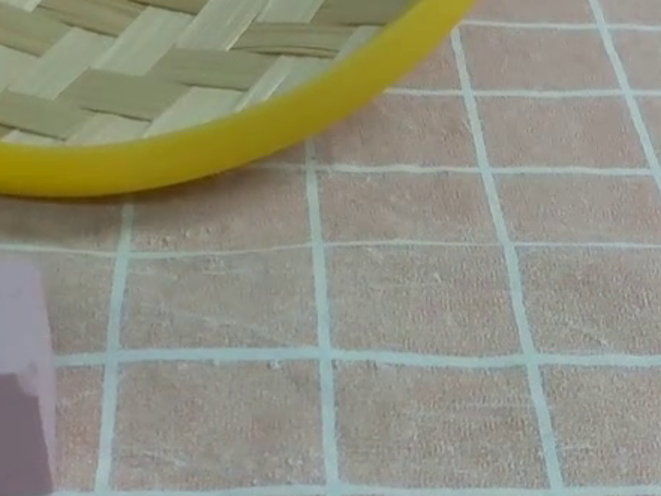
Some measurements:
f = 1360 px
1. I'd like the distance from the camera to the spot at pixel (468, 15). Report lengths in centimetres. Just the number.
44.6
2. Which one is farther, camera-wise: the spot at pixel (216, 376) or the spot at pixel (648, 36)?
spot at pixel (648, 36)
3. is the spot at pixel (528, 234) further away than 20 cm from cam
yep
4. distance from camera to the spot at pixel (636, 471), in centimetres? Just the number.
28.8
5. Work out how far the spot at pixel (480, 348) is from the camera's viewpoint. Report lengths in centimetres. Just the number.
31.7
6. the depth at the spot at pixel (576, 268), in centimetres? Just the number.
34.2
